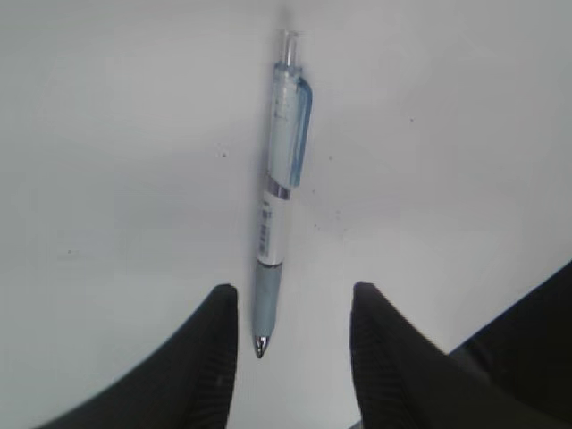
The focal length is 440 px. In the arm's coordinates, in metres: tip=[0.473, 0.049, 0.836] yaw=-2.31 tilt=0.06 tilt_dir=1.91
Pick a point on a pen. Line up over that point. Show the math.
Pen: pixel (278, 188)
Where the gripper would land: (298, 200)
Gap right in the picture ≈ -0.008 m
Gap up in the picture ≈ 0.009 m
Picture right, in the arm's axes = (cos(yaw), sin(yaw)) = (cos(-2.31), sin(-2.31)) = (-0.674, -0.739)
Picture up, in the arm's axes = (-sin(yaw), cos(yaw)) = (0.739, -0.674)
Move = gap right × picture right + gap up × picture up = -0.008 × (-0.674, -0.739) + 0.009 × (0.739, -0.674) = (0.012, 0.000) m
Goal = tip + move = (0.473, 0.049) + (0.012, 0.000) = (0.485, 0.049) m
Distance to move = √(0.012² + 0.000²) = 0.012 m
Already lined up (within 0.02 m)? 0.012 < 0.02, so yes
